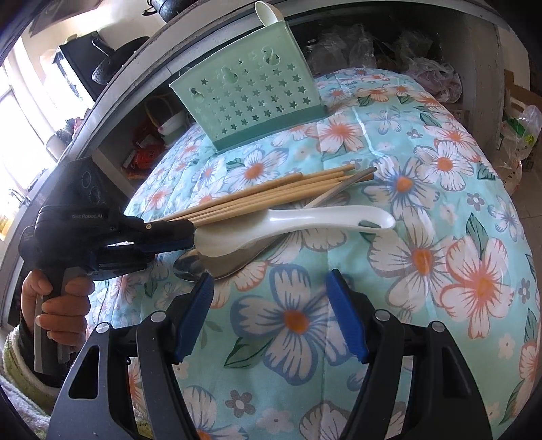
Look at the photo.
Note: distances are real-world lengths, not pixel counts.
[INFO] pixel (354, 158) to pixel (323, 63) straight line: 47.3 cm.
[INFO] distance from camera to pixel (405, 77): 25.8 cm.
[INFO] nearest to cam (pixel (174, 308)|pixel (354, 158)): Pixel (174, 308).
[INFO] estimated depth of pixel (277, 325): 11.4 cm.
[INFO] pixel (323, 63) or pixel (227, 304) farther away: Pixel (323, 63).
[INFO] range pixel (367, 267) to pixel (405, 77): 39.5 cm.
